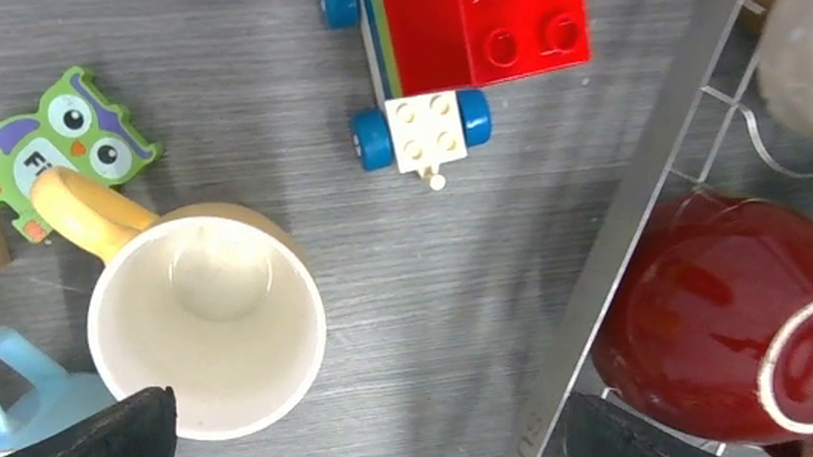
**Question:** If a laser dot intended for the red mug seen at <744, 345> fell on the light blue mug seen at <71, 396>, would the dot be off to the left or right of where it should be?
A. right B. left
**Answer:** B

**Question:** If the red mug seen at <744, 345> slid into the light blue mug seen at <71, 396>, which way would the light blue mug seen at <71, 396> get knocked from the camera's view, left or right?
A. right B. left
**Answer:** B

**Question:** To get the yellow cup seen at <206, 315> farther from the gripper, should someone slide it right or left in the camera image?
A. left B. right
**Answer:** A

